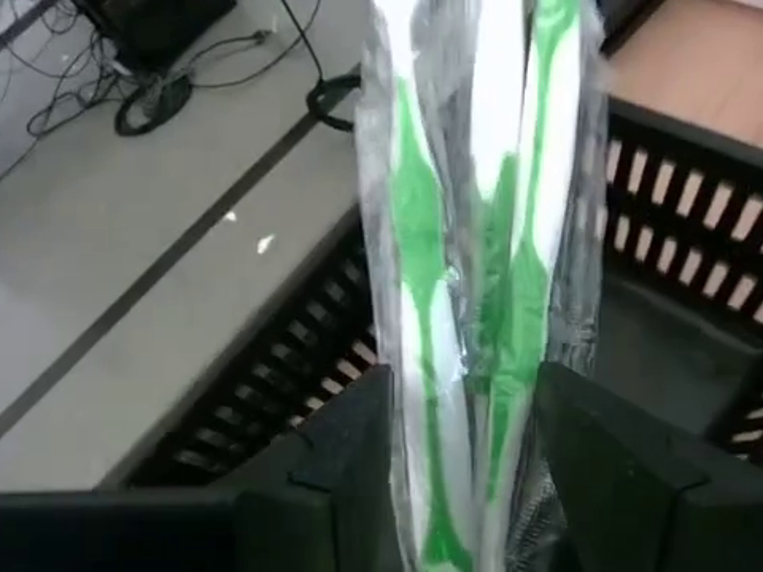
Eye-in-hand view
> To push the black slatted basket at pixel <728, 239> out of the shot without it ever being centred, should the camera turn right or left?
[A] right [B] left
[B]
> From the middle of the image, which direction, left or right, should a sideways sweep go so that it meets the black slatted basket at pixel <728, 239> on its way to the border?
[A] right [B] left
[A]
